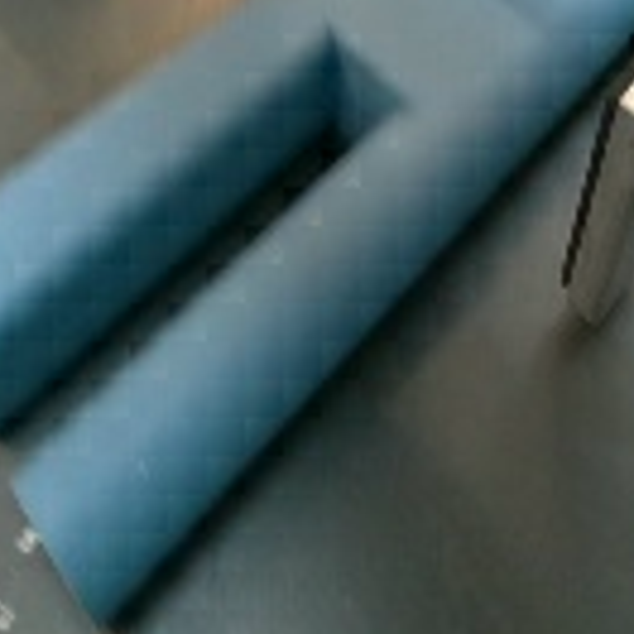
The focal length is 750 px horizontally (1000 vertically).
For this image, determine the depth of the spot at pixel 578,261. Measure in cm.
12.2 cm.

Am I right that the spot at pixel 64,501 is closer to the camera than the spot at pixel 535,280, or not?
Yep.

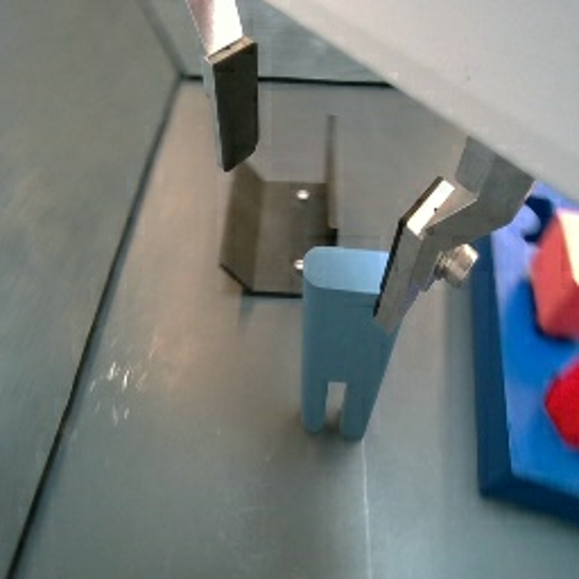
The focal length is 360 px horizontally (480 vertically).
For this image, determine the depth of the spot at pixel 363,154. Measure in cm.
44.3 cm.

Am I right that the spot at pixel 132,213 is closer to the camera than the spot at pixel 331,401, or not?
Nope.

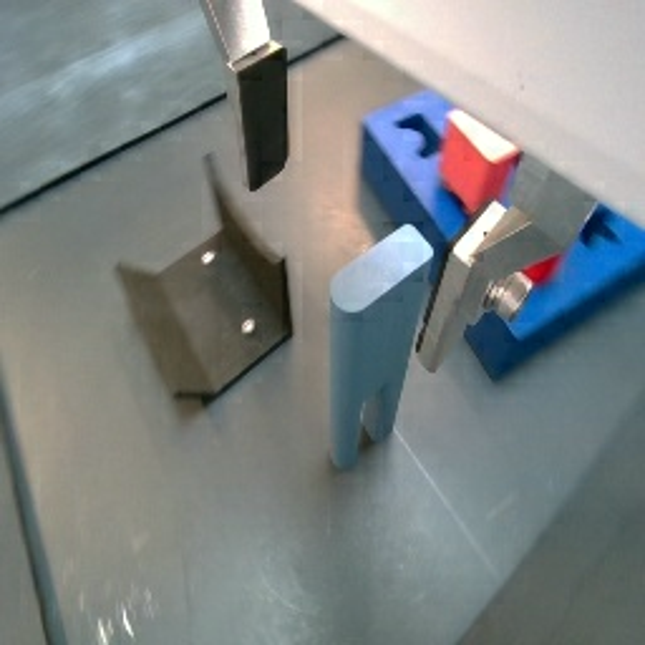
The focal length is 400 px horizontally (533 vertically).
For this image, determine the depth of the spot at pixel 353,86. Measure in cm.
51.7 cm.

Am I right that the spot at pixel 356,238 is closer to the camera than the spot at pixel 482,457, or not?
Nope.

